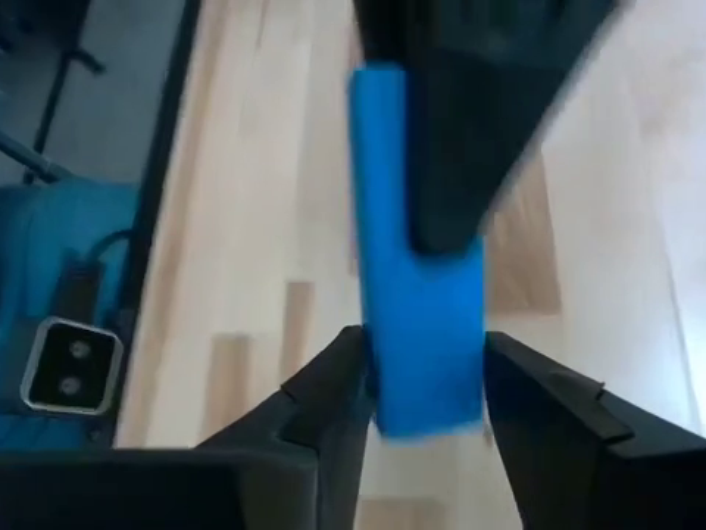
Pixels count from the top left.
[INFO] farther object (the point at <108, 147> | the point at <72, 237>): The point at <108, 147>.
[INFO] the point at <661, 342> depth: 7.0 inches.
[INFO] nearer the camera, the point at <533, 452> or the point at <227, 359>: The point at <533, 452>.
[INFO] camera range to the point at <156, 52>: 72.6 inches.
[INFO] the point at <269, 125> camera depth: 12.0 inches.
